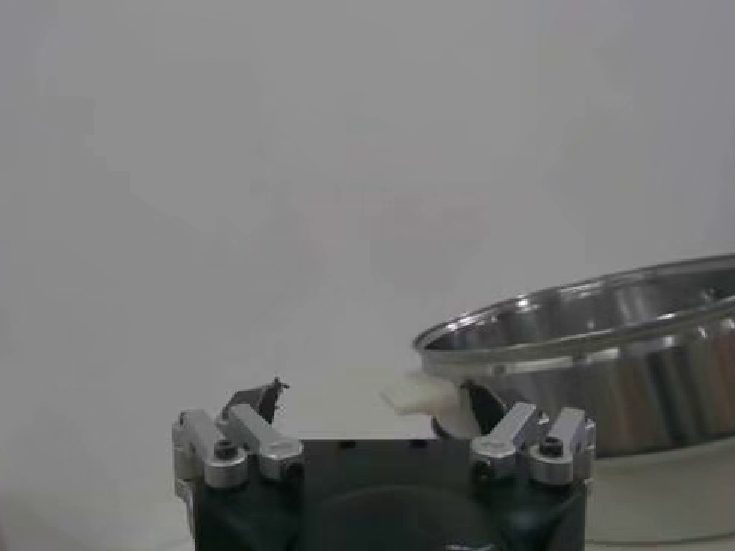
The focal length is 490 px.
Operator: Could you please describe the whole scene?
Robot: A black gripper with silver metal linkages reaches in from the bottom of the view, in front of a plain, pale background. To the right is a shiny, round metal pan or pot with an open top and a whitish handle-like piece at its side. The pan or pot appears tilted in the view, and there is a whitish base below it.
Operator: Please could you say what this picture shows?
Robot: It shows a robotic gripper near an open, shiny metal pan or pot against a plain, light-coloured background.
Operator: The point at (578,71) — depth in inches? Digits only.
Robot: 28.8
Operator: 22 inches: is the point at (714,210) farther than that from the camera? Write 1 for yes and 0 for no.
Robot: 1
Operator: depth check: the point at (403,340) beyond the point at (645,351)? Write 1 for yes and 0 for no.
Robot: 1
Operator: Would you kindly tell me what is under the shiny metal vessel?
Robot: A whitish base is under the metal vessel.
